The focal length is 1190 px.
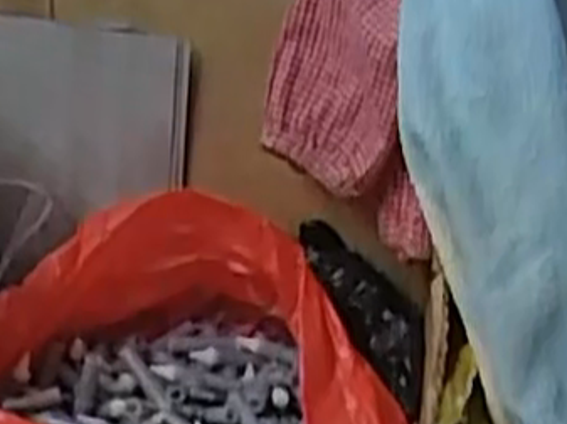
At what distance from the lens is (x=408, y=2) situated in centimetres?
52.8

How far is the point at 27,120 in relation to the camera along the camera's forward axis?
2.206 feet

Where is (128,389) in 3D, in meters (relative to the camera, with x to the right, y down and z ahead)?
(-0.082, 0.095, 0.637)

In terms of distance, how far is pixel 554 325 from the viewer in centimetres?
50.8

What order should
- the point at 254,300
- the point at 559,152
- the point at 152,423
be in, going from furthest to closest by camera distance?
the point at 254,300 > the point at 152,423 > the point at 559,152

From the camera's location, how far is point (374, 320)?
0.657 meters

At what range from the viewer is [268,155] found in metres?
0.642

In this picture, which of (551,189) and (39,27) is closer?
(551,189)

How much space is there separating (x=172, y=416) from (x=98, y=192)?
0.604ft

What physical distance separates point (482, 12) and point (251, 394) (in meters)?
0.247

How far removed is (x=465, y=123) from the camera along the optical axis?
0.505 meters

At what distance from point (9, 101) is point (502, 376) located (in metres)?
0.314

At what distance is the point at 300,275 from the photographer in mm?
613

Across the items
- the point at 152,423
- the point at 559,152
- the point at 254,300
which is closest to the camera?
the point at 559,152

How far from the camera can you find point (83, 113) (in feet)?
2.168

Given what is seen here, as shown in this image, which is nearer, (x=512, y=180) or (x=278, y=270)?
(x=512, y=180)

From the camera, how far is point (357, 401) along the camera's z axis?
0.594 m

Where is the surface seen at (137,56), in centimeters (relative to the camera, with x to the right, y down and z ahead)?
(-7.5, -8.0, 62.3)

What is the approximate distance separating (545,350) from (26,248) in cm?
30.5

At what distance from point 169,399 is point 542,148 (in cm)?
24.6

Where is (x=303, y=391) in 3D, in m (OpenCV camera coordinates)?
(0.010, 0.091, 0.599)

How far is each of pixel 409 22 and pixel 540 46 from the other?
0.060 metres
